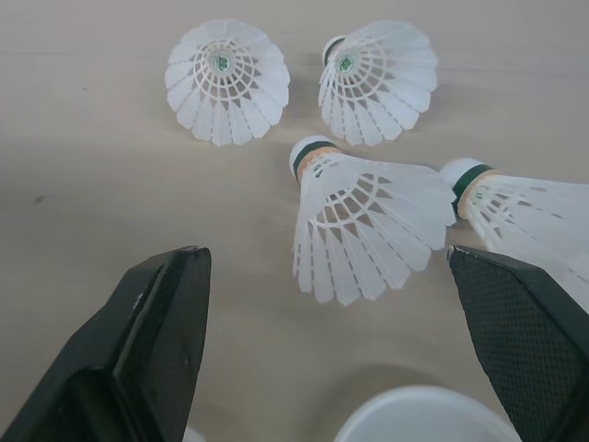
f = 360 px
What's the actual width across the white feathered shuttlecock at (379, 80)? Round it.
~3 inches
How far is the white feathered shuttlecock at (379, 80) from where the picture was taken? Round it.
~9 inches
Checking: how far is the white feathered shuttlecock at (379, 80) from the white lid at (314, 138)? Round it.
~2 inches
